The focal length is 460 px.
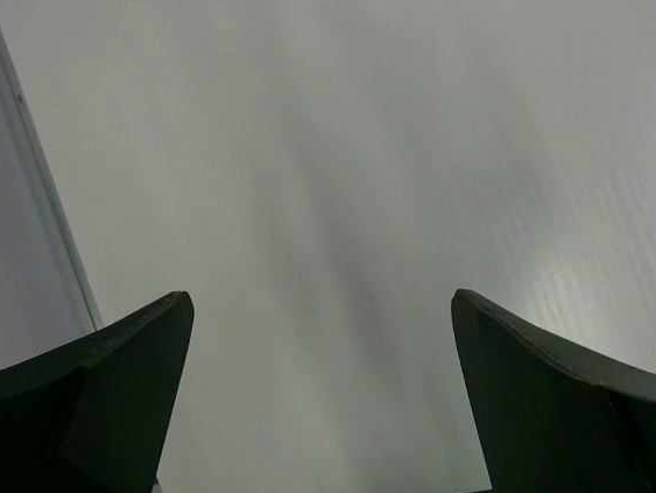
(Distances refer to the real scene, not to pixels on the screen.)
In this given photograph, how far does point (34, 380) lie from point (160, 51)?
0.286 meters

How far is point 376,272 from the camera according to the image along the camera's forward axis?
27.0 centimetres

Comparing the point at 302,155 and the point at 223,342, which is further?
the point at 223,342

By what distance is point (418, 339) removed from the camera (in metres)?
0.266

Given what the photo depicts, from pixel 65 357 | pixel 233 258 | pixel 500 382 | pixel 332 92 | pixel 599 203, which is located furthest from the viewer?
pixel 233 258

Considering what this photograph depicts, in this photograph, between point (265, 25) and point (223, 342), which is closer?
point (265, 25)

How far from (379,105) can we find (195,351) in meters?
0.207

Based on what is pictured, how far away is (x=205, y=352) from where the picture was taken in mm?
317

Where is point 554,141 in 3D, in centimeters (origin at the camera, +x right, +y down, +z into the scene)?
(11.5, -5.4, 23.3)

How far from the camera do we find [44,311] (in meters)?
0.388

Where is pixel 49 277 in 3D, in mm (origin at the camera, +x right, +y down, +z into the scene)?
(-248, 28, 396)

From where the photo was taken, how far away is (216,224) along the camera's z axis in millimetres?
304

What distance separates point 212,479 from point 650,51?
0.368 meters

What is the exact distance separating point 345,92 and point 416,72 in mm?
42

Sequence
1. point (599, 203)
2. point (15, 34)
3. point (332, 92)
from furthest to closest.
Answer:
point (15, 34)
point (332, 92)
point (599, 203)

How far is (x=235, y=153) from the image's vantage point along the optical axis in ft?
0.965

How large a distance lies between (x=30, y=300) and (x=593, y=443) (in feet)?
1.409

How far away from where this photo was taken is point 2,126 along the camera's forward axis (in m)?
0.400

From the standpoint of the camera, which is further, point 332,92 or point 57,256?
point 57,256

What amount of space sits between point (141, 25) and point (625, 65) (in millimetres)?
295

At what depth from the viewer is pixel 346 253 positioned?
0.275 metres

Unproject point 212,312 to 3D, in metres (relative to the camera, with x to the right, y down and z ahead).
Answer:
(-0.079, 0.046, 0.312)

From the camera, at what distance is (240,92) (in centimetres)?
28.9
